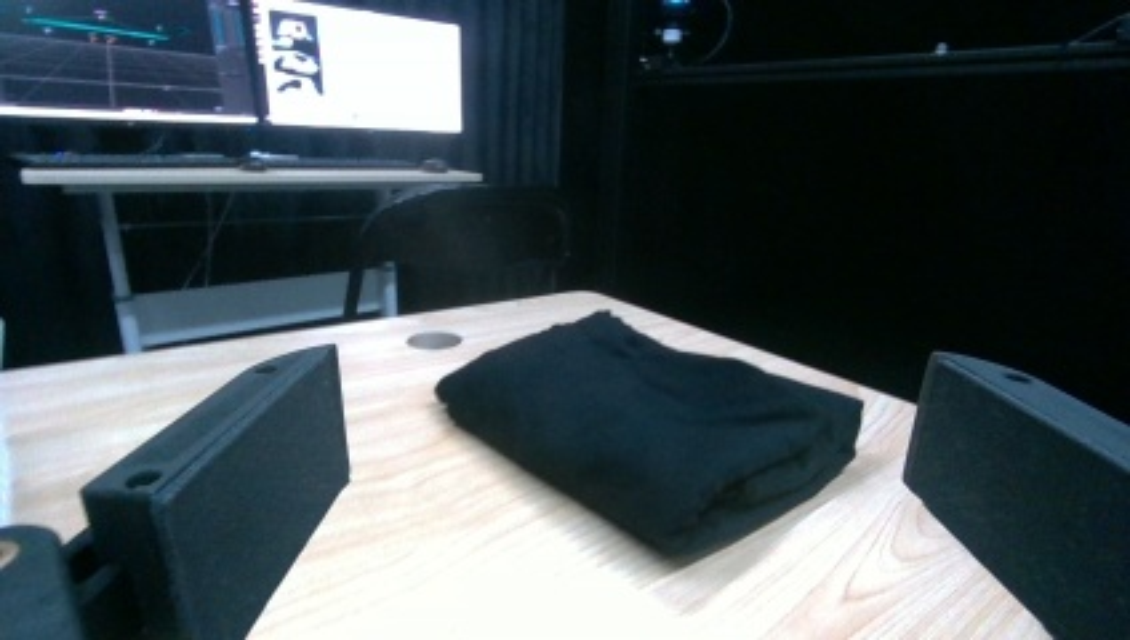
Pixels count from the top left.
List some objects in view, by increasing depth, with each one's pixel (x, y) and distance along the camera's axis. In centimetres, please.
white desk: [433, 534]; 26.9 cm
folded black cloth: [688, 454]; 27.2 cm
black chair: [446, 246]; 97.0 cm
black keyboard: [27, 158]; 120.4 cm
computer monitor: [59, 60]; 133.5 cm
white desk: [155, 318]; 163.1 cm
black curtain: [54, 278]; 163.8 cm
computer monitor: [321, 65]; 167.9 cm

